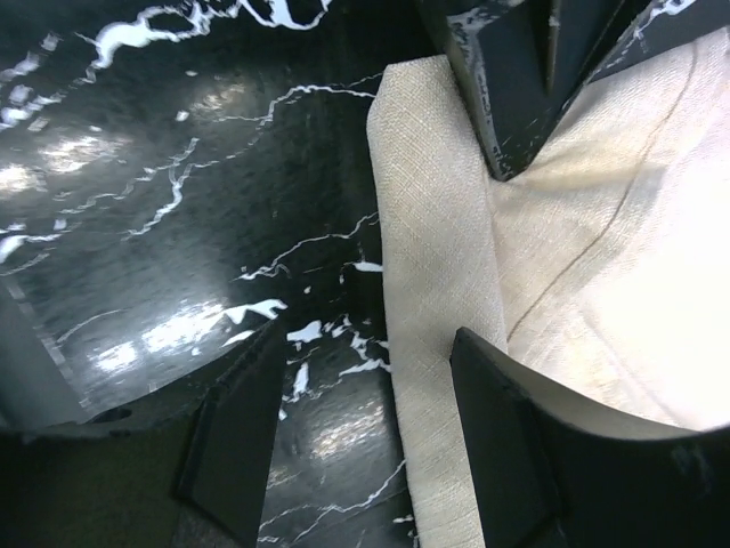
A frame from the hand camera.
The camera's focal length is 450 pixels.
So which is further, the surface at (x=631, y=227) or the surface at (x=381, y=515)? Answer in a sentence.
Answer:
I think the surface at (x=381, y=515).
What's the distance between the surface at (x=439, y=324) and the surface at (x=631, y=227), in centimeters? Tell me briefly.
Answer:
About 7.3 centimeters, straight-line.
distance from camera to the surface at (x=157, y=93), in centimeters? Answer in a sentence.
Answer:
It's about 15.8 centimeters away.
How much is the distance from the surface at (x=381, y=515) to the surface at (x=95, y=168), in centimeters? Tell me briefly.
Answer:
18.4 centimeters or so.
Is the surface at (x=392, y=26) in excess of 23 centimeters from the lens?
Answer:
No.
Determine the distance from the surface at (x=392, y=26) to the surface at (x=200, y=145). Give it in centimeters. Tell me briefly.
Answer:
~8.5 centimeters
